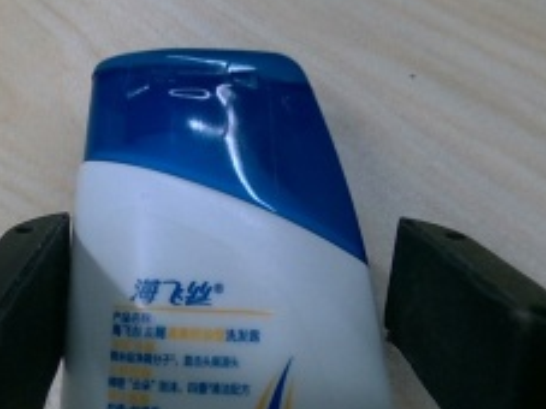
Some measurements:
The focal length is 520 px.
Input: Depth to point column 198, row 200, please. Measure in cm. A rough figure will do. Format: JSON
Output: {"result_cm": 8}
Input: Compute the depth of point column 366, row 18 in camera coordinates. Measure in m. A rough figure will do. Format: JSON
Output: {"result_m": 0.13}
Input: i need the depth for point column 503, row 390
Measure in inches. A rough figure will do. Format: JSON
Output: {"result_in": 3}
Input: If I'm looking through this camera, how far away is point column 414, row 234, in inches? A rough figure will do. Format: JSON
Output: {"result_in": 4}
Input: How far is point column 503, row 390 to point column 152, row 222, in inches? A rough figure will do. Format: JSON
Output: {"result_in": 2}
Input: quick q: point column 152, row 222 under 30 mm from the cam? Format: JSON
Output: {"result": false}
